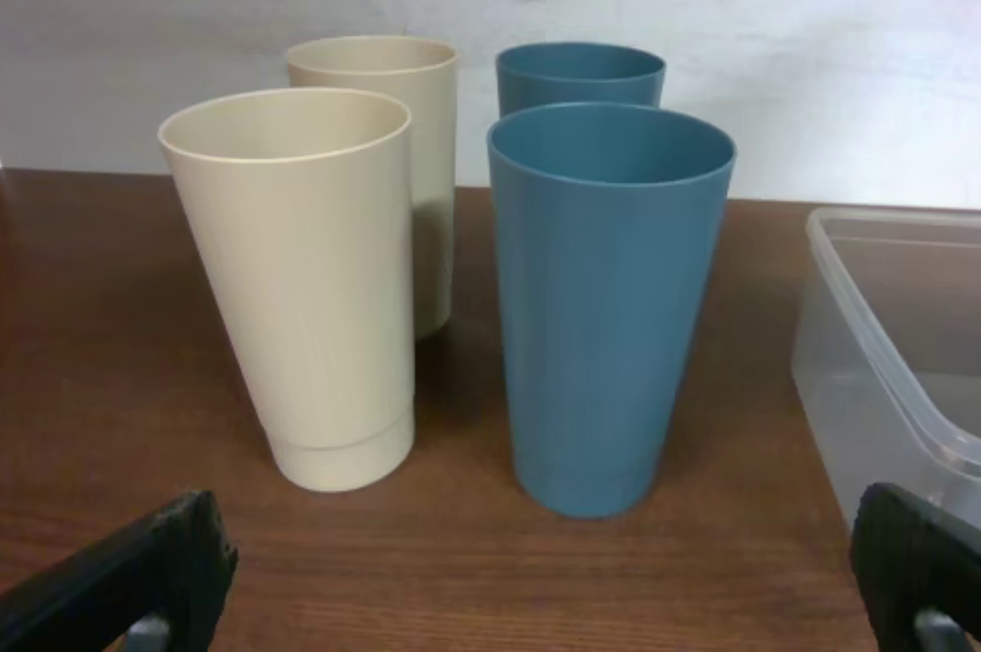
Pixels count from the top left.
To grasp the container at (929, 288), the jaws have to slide right.
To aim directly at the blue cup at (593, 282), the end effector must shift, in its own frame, down.
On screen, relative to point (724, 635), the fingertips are higher.
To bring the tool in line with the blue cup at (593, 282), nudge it right.
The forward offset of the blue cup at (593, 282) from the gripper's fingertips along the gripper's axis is 130 millimeters.
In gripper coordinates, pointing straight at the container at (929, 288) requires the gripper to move down.
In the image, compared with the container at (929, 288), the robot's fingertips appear lower.
